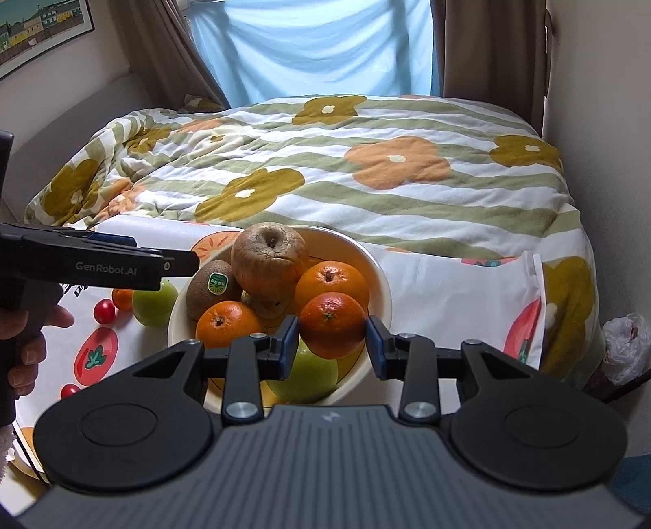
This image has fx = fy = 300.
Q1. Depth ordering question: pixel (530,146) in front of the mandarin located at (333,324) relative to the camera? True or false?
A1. false

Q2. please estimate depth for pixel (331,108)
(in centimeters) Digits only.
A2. 106.9

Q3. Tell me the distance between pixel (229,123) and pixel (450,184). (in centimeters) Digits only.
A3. 93.9

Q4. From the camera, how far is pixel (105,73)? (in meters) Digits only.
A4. 1.157

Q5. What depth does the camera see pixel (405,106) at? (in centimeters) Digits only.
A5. 98.5

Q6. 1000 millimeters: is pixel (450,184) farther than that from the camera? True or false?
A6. false

